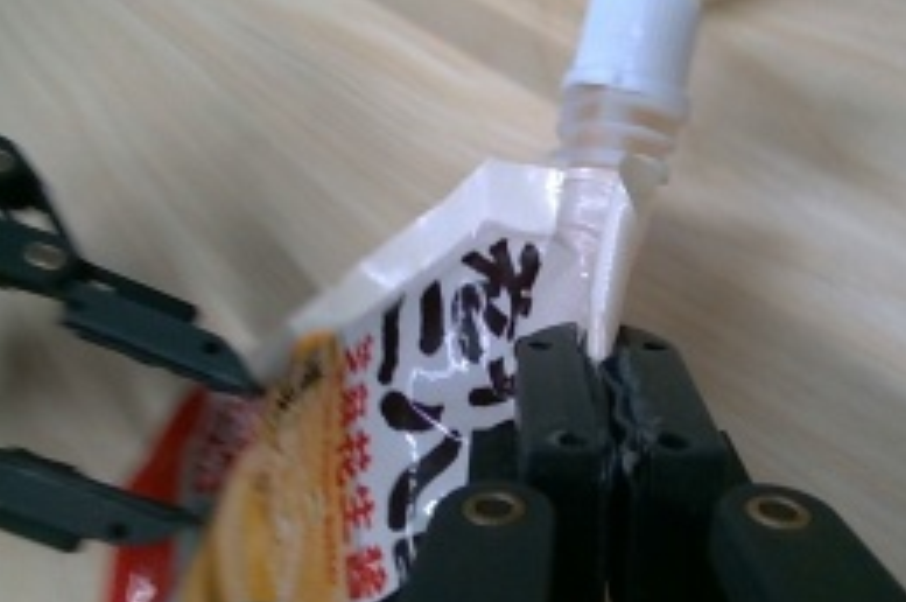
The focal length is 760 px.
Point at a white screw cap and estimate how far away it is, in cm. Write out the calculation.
Position in the image: (641, 26)
Edges: (586, 27), (692, 50)
Span in pixels = √((692 − 586)² + (50 − 27)²) = 108 px
Real span ≈ 1.5 cm
Distance from the camera = focal length × real span ÷ span in pixels = 760 × 1.5 ÷ 108 = 10.6 cm
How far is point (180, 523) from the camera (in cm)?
15.2
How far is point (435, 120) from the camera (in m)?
0.19
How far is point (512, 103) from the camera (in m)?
0.18
